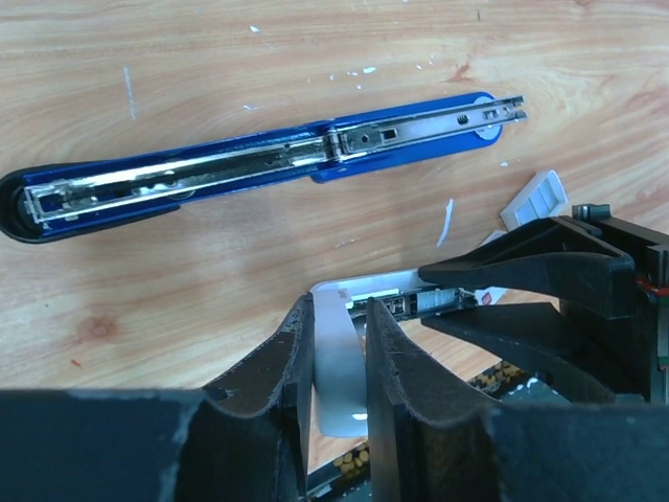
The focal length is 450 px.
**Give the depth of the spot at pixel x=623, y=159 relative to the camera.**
15.7 in.

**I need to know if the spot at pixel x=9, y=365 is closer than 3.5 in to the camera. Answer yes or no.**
No.

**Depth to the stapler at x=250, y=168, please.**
8.0 in.

